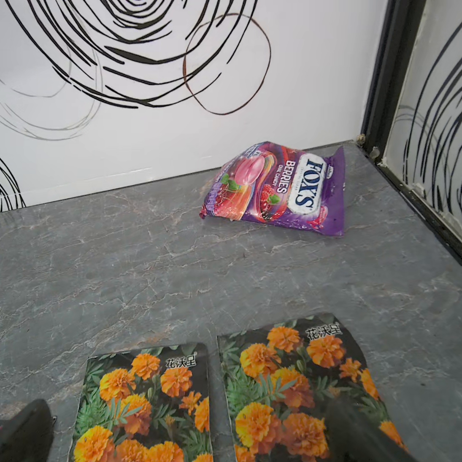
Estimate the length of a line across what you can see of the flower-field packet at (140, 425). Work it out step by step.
Actual size ≈ 10.9 cm
Endpoints: (74, 428), (209, 422)
Size in the image = √((209 − 74)² + (428 − 422)²) = 135 px
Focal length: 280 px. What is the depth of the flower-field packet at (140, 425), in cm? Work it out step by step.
Depth = focal length × actual size / size in the image = 280 × 10.9 / 135 = 22.6 cm
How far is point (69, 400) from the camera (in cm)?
25.0
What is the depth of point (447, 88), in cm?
31.7
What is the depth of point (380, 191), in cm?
33.9
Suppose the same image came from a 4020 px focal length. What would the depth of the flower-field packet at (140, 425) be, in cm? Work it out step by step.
Depth = focal length × actual size / size in the image = 4020 × 10.9 / 135 = 324.6 cm
